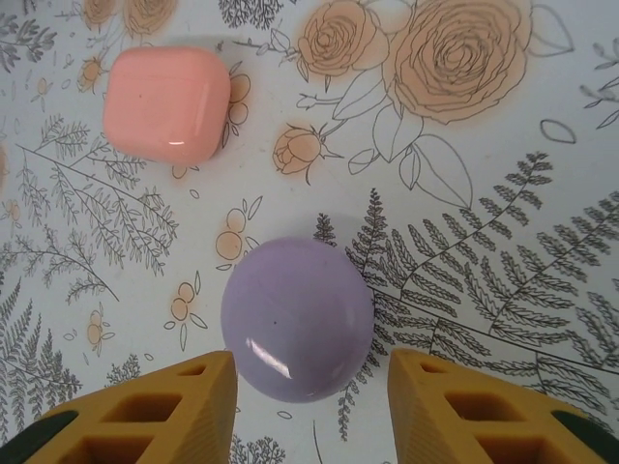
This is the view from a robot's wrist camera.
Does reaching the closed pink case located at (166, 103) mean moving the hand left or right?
Left.
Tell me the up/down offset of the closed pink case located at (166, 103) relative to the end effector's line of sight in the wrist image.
Up 5.2 cm.
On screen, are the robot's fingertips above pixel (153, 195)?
No.
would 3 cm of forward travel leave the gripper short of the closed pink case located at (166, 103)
Yes.
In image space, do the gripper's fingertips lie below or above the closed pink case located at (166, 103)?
Below.
